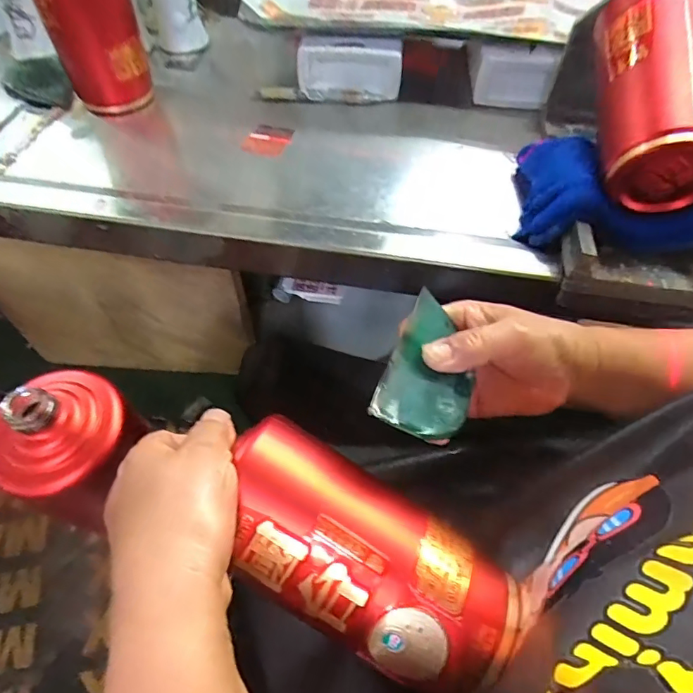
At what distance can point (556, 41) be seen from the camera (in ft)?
1.509

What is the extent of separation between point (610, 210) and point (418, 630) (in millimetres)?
309

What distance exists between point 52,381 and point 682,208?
45.0 cm

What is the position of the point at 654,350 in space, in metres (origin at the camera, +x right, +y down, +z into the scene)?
(0.194, 0.002, 0.300)

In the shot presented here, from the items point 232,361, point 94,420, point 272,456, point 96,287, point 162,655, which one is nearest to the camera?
point 162,655

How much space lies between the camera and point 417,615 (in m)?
0.229

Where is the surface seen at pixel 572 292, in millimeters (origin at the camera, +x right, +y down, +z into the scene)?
(165, -39, 348)

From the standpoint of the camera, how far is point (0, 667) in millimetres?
361

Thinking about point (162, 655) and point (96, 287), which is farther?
point (96, 287)

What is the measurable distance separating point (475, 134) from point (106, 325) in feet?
2.506

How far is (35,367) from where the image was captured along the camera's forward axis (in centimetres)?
125.7

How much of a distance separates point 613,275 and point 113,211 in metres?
0.384

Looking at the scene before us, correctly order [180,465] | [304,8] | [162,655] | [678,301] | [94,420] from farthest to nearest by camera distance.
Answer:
[304,8] → [678,301] → [94,420] → [180,465] → [162,655]

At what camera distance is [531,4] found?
20.67 inches

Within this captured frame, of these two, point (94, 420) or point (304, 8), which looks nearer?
point (94, 420)

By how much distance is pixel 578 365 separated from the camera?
294 millimetres

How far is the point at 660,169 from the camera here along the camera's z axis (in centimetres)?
31.8

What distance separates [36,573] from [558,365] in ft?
1.433

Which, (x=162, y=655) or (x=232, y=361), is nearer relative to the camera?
(x=162, y=655)

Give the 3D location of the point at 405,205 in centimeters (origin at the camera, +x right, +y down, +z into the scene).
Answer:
(5.0, -12.0, 40.7)

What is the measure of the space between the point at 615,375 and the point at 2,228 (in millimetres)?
496

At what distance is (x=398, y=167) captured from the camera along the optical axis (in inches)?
17.83

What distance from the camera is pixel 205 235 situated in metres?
0.376
